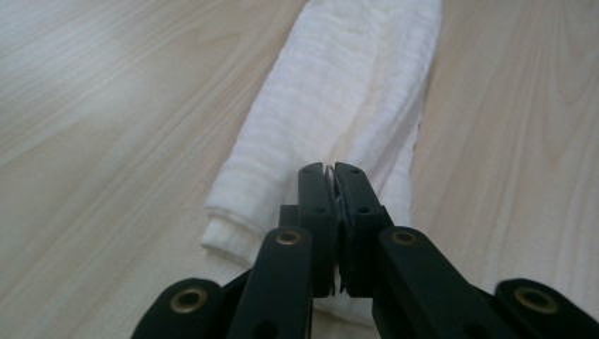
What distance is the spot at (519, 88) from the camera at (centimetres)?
16.0cm.
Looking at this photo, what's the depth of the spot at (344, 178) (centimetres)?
9.1cm.
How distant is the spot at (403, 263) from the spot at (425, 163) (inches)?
3.3in.
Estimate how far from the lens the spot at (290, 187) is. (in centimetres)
10.2cm.
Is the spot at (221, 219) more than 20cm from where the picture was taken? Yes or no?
No.
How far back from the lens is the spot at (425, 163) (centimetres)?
13.4cm.
